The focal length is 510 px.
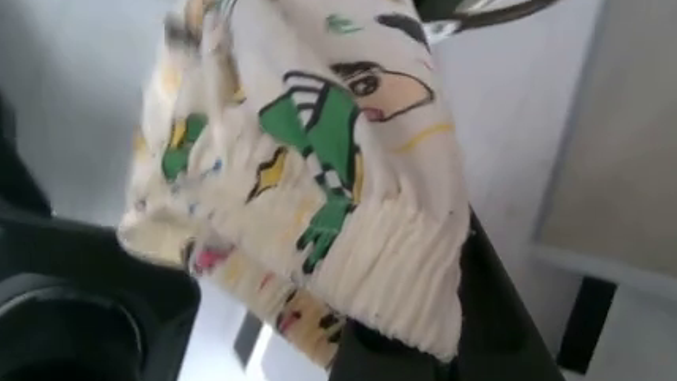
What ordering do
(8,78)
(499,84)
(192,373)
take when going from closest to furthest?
(8,78)
(192,373)
(499,84)

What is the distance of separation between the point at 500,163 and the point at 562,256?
9.30 inches

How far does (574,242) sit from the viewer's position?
3.380 feet

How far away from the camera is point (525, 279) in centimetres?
113.0

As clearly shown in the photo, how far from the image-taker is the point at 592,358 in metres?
1.075

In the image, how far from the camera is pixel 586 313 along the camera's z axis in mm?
1155

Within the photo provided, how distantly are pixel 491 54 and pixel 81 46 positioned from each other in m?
0.726

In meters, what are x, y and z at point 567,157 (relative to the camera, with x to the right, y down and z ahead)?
(0.508, -0.074, 1.099)

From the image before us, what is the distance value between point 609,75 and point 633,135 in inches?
6.27

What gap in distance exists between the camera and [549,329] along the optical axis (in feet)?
3.845

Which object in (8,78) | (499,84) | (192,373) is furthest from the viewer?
(499,84)

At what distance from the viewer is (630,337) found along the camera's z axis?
0.998 metres

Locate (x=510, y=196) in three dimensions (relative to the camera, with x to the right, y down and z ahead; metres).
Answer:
(0.374, 0.014, 1.087)

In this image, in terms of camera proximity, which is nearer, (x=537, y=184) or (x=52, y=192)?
(x=52, y=192)

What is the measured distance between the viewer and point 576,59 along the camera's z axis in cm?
112.0

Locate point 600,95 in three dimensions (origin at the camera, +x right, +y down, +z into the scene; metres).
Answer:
(0.567, -0.206, 1.069)

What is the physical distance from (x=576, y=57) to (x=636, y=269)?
498 mm

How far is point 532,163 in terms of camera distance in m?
1.101

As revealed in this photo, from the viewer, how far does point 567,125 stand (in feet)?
3.681

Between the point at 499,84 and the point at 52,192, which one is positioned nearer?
the point at 52,192

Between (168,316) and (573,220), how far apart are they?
0.927 m

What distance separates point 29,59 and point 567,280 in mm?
1139

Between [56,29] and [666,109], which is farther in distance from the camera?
[666,109]
